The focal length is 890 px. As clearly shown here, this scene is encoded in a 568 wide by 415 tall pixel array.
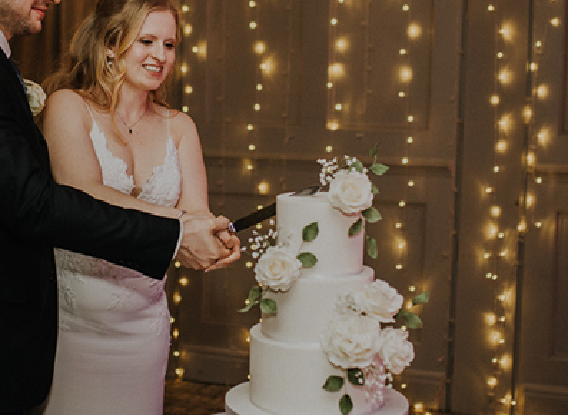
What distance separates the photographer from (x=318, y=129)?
4369 millimetres

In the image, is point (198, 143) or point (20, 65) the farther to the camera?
point (20, 65)

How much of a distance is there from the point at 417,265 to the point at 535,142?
0.78 m

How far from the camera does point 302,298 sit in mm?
1726

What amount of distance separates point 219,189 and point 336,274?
2824mm

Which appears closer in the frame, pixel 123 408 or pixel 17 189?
pixel 17 189

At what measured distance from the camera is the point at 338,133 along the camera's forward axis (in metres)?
4.34

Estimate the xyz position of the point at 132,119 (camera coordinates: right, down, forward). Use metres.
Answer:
(-0.44, -0.25, 2.52)

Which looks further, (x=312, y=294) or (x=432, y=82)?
(x=432, y=82)

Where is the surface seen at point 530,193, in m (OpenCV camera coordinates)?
(1.10, -0.06, 4.11)

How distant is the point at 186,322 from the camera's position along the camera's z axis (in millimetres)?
4660

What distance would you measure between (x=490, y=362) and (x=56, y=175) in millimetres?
2583

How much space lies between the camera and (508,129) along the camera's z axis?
4102mm

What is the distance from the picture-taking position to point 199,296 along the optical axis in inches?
182

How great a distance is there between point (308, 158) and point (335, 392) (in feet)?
9.10

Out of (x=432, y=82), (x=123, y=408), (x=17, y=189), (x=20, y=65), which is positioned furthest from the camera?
(x=20, y=65)

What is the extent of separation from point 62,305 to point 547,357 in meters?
2.56

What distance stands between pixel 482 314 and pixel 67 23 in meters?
3.18

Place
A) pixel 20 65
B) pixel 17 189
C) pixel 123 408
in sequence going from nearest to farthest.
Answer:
pixel 17 189 → pixel 123 408 → pixel 20 65

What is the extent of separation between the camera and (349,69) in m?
4.30

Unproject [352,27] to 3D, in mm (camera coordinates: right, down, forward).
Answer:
(326, -858, 4281)

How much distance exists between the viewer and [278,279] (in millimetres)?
1679

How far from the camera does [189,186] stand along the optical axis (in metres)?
2.59
